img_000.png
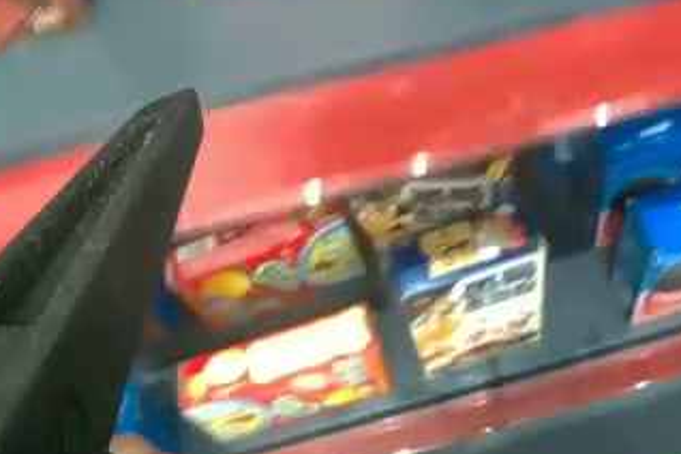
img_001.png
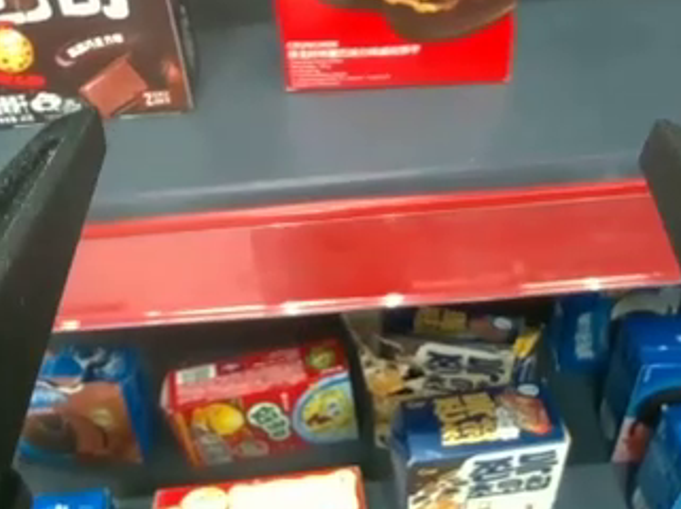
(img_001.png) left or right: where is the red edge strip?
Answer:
right
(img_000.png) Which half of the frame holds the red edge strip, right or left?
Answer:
right
